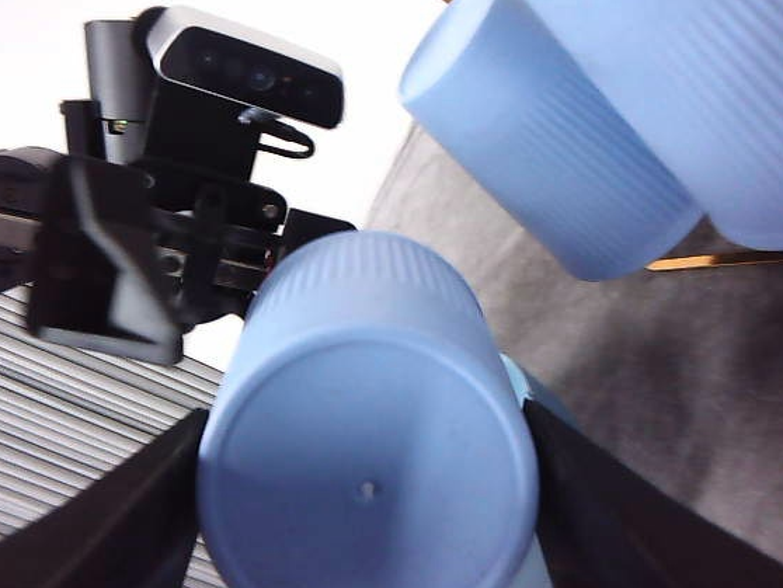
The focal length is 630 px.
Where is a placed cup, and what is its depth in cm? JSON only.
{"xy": [490, 84], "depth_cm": 21.2}
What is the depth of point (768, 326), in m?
0.231
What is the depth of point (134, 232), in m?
0.194
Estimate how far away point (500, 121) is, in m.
0.217
